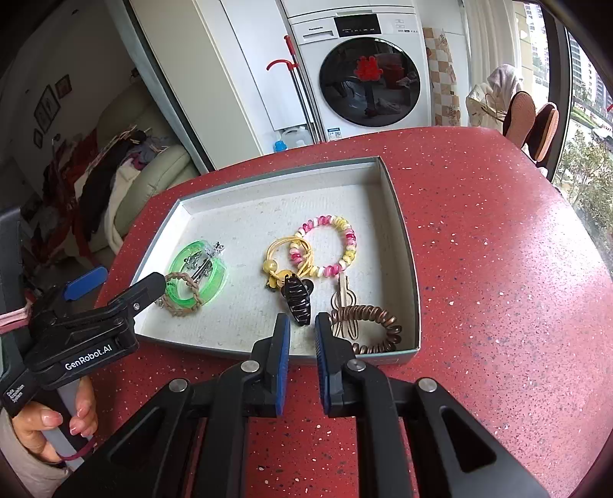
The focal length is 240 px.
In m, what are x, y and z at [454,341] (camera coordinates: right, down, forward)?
(0.114, 0.059, 0.139)

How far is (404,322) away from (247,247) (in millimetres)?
174

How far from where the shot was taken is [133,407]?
6.69 inches

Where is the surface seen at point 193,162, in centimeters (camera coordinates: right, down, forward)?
(-55.7, -51.5, 106.6)

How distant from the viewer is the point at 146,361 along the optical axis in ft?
0.662

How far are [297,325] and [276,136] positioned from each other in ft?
4.088

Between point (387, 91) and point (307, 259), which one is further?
point (387, 91)

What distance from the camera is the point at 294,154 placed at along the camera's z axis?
365 millimetres

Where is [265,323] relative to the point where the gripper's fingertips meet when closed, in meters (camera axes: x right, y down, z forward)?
(-0.030, 0.015, 0.062)

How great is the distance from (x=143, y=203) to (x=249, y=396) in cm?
96.8

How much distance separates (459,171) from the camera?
0.239 metres

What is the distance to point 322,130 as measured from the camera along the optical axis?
1053 millimetres

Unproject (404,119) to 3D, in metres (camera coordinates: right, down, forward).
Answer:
(0.539, -0.730, 0.965)

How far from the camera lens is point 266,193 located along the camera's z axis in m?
0.295

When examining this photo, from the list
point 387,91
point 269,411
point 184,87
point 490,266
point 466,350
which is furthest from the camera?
point 387,91

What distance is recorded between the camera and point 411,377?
0.136 metres

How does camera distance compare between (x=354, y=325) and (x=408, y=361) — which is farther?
(x=354, y=325)

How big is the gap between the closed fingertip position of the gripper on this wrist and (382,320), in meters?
0.055

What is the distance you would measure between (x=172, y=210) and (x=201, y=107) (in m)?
0.775

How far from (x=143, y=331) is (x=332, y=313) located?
220mm

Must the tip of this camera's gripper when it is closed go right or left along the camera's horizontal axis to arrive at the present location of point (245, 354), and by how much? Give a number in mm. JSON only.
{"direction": "left", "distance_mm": 37}

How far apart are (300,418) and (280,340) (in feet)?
0.304

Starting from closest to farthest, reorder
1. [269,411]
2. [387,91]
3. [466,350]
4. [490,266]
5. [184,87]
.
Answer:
[269,411] < [466,350] < [490,266] < [184,87] < [387,91]

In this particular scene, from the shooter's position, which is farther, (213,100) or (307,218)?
(213,100)

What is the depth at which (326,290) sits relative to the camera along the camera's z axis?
0.194 m

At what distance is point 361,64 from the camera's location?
2.526ft

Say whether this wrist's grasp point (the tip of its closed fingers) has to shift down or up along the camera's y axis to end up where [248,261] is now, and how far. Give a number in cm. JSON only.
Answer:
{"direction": "up", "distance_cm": 3.7}
